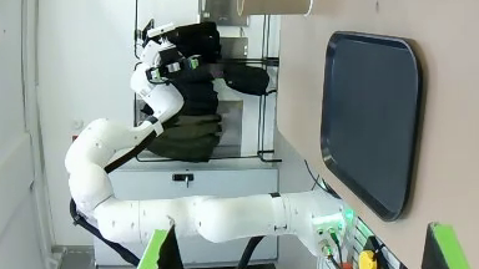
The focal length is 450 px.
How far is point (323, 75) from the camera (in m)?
0.937
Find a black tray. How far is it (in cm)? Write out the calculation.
Pixel: (372, 71)
Opposite edges: (364, 202), (377, 36)
Size in the image = sqrt((377 - 364)^2 + (202 - 36)^2) = 167 px
Actual size ≈ 26.6 cm
Distance from the camera = focal length * actual size / size in the image = 450 * 26.6 / 167 = 71.7 cm
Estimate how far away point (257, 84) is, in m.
4.291
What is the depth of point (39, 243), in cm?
391.5
